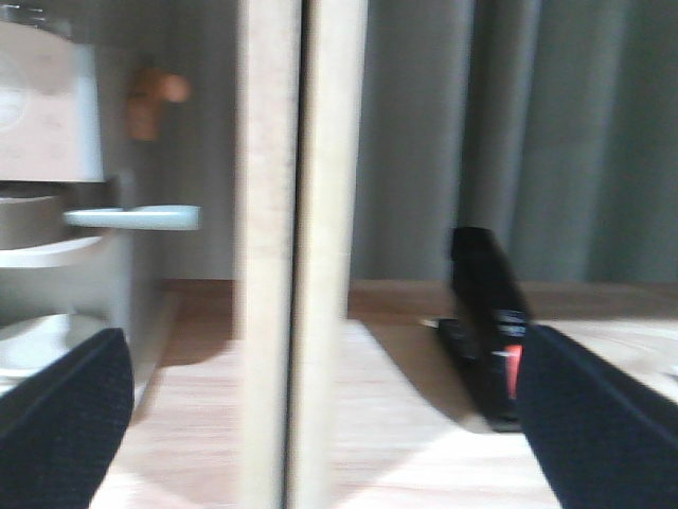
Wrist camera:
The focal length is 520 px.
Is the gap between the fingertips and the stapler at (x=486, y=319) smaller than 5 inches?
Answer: no
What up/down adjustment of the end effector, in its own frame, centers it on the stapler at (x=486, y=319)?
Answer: down by 4.0 inches
